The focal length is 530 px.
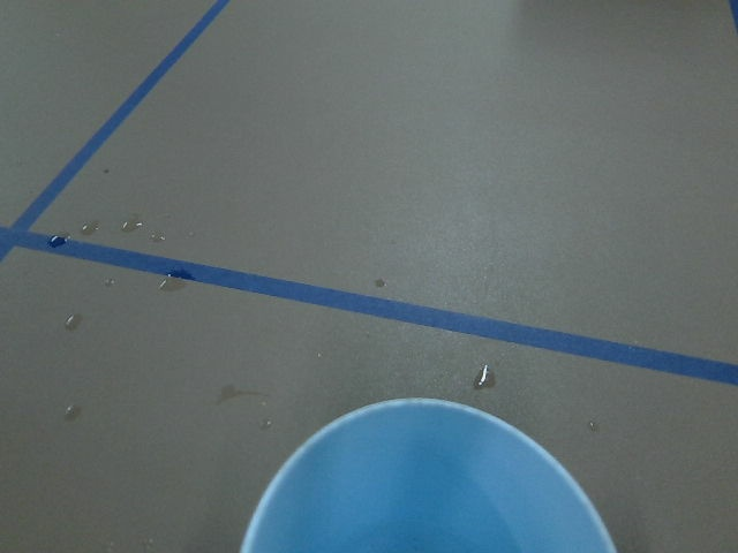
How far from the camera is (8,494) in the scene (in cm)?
19.5

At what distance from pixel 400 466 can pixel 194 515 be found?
3.56 inches

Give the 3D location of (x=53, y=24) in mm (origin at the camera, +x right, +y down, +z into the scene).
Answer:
(-242, -192, 406)

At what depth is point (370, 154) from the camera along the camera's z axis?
1.010 feet

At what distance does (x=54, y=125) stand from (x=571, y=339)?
0.323 meters

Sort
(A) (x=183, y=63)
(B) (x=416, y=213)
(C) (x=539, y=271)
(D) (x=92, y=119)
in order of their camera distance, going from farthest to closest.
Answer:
(A) (x=183, y=63), (D) (x=92, y=119), (B) (x=416, y=213), (C) (x=539, y=271)

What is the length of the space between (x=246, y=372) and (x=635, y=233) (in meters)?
0.202

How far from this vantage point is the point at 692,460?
200 mm

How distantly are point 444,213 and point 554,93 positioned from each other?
131 millimetres

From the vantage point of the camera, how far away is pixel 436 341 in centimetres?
23.2

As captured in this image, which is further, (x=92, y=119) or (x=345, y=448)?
(x=92, y=119)

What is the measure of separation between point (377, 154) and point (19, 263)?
19.4 centimetres

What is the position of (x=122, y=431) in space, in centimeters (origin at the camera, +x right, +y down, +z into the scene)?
(-9.7, 6.2, 20.9)

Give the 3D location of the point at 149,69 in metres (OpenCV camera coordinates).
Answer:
(-0.151, -0.141, 0.365)

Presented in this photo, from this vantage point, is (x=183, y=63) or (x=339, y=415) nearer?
(x=339, y=415)

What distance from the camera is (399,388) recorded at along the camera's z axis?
219 mm

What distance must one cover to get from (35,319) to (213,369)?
90 mm

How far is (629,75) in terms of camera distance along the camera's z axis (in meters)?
0.354

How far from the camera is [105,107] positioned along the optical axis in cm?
33.9

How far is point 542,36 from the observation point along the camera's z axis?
0.384 metres

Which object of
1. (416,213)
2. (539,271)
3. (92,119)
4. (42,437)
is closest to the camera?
(42,437)

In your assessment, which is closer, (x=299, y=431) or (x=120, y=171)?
(x=299, y=431)

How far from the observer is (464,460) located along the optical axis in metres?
0.139
